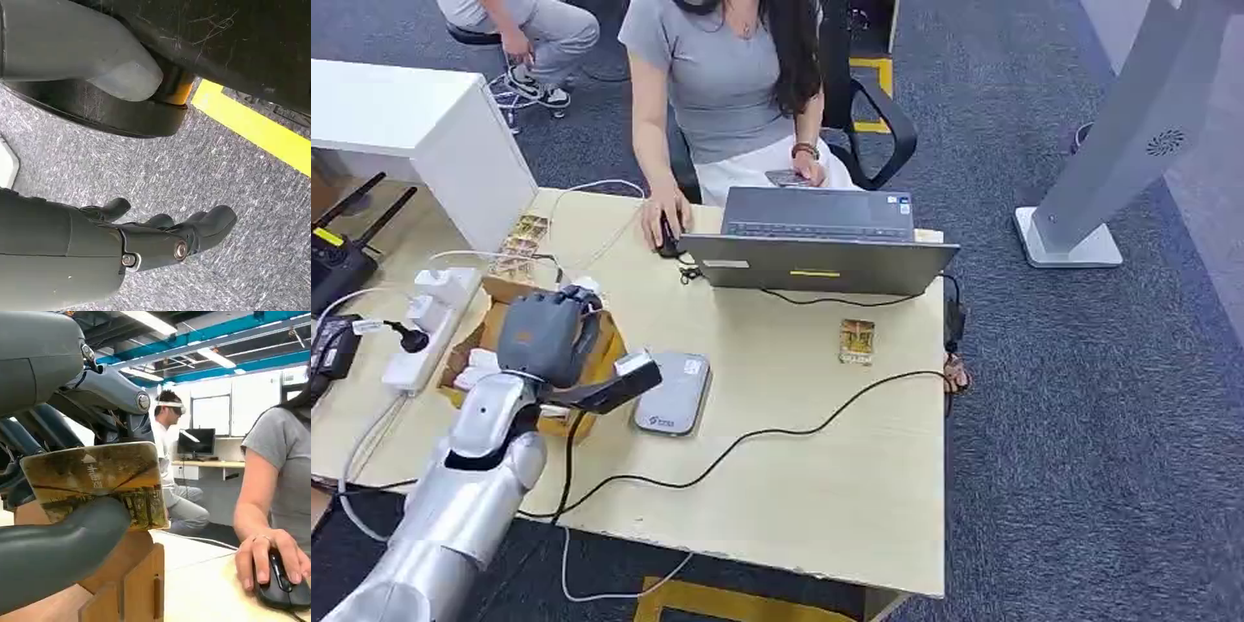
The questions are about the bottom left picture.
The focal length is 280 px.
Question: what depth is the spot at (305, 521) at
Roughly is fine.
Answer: Close to 28 in.

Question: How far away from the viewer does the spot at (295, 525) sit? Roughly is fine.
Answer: The depth is 28 in.

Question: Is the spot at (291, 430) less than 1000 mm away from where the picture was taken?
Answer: Yes.

